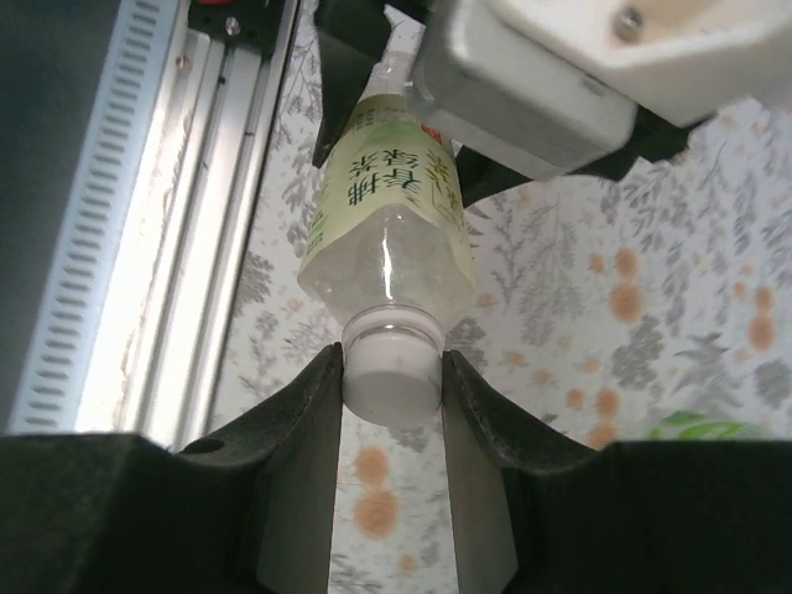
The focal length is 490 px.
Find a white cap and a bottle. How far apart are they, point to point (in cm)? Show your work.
White cap: at (391, 343), depth ≈ 14.2 cm
Bottle: at (389, 262), depth ≈ 15.8 cm
Difference across the image ≈ 2.5 cm
Depth difference = 15.8 - 14.2 = 1.6 cm
Straight-line distance = √(difference across the image² + depth difference²) = √(2.5² + 1.6²) = 3.0 cm
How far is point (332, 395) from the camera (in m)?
0.12
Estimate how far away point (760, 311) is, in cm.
56.4
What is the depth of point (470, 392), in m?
0.10
